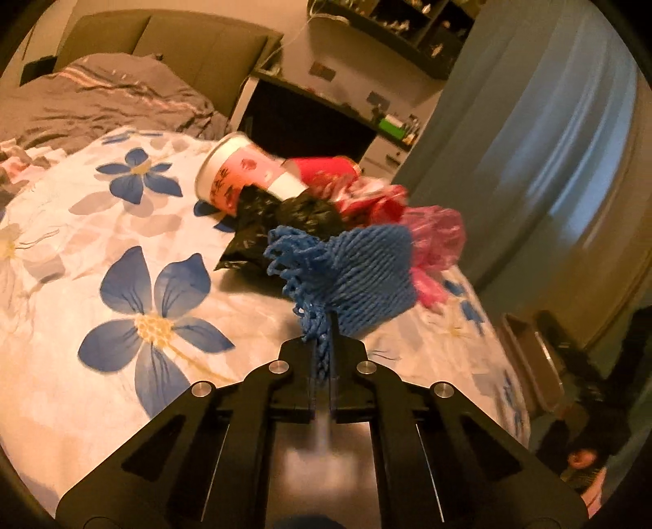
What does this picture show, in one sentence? It shows a black gripper at a blue mesh net beside a paper cup and crumpled plastic items on a bed in a bedroom.
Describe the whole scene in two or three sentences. A black gripper reaches over a bed with a white sheet printed with blue flowers, holding or touching a blue mesh net. Behind the net are a patterned paper cup, a black plastic bag and some red and pink crumpled items. A padded headboard, dark shelves and a long blue-grey curtain are in the background.
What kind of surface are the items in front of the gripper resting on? They are resting on a bed covered with a white, flower-patterned sheet.
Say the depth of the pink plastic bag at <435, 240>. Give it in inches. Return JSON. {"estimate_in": 10.6}
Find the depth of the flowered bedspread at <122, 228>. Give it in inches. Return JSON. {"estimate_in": 5.4}
